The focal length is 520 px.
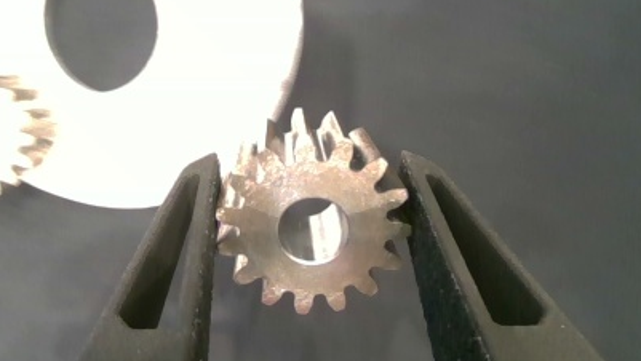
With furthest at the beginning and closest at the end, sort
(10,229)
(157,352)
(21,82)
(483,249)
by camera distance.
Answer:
(10,229), (21,82), (483,249), (157,352)

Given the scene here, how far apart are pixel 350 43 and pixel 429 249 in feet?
0.370

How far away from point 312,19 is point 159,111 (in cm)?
6.5

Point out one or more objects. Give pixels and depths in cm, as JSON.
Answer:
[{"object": "disc", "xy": [203, 96], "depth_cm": 18.9}]

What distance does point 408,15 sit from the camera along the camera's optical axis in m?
0.191

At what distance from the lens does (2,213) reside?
20.1 cm

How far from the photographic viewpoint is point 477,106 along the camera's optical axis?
200 mm

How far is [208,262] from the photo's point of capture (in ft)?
0.291

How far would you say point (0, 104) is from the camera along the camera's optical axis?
15.7cm

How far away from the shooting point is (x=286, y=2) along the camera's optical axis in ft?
0.602

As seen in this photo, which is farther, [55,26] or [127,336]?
[55,26]

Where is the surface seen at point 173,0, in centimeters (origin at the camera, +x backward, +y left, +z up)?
(-18.2, 5.3, 6.4)

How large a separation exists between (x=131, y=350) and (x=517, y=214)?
175mm

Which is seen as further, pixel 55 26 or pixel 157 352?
pixel 55 26

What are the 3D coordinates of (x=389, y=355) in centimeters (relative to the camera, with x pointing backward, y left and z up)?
(-22.4, -2.9, -7.5)

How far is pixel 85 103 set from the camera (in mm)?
187

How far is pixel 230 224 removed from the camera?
0.351ft

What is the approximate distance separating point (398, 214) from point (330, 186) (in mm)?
17
